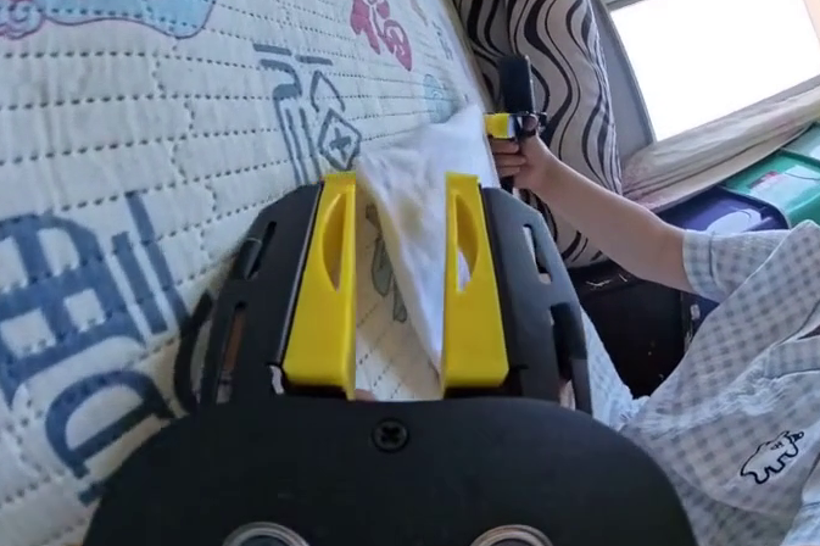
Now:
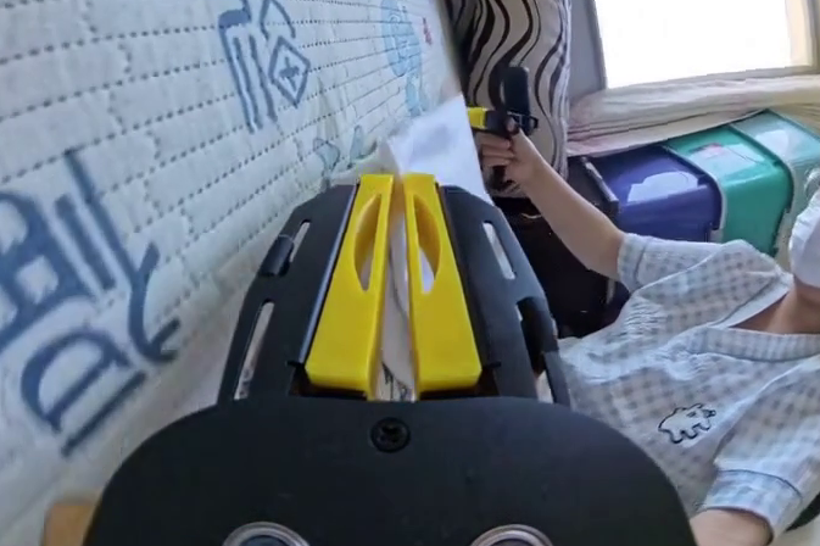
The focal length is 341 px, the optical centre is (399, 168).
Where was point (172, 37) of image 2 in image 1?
[232, 102]
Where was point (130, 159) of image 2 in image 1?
[190, 208]
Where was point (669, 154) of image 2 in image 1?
[728, 194]
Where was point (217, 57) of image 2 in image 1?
[271, 126]
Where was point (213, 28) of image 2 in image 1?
[268, 99]
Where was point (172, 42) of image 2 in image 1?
[232, 107]
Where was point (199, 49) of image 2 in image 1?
[255, 116]
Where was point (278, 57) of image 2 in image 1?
[328, 129]
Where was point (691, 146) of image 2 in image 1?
[748, 181]
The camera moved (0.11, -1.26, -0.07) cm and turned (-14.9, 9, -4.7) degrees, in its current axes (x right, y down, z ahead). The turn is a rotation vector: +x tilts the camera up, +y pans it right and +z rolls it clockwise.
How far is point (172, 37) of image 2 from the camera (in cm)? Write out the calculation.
Same point in image 1: (232, 102)
Lens distortion: too large to triangulate
Estimated depth ≈ 9.0 cm
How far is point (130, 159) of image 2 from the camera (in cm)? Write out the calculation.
Same point in image 1: (190, 208)
Lens distortion: too large to triangulate
Estimated depth ≈ 7.6 cm
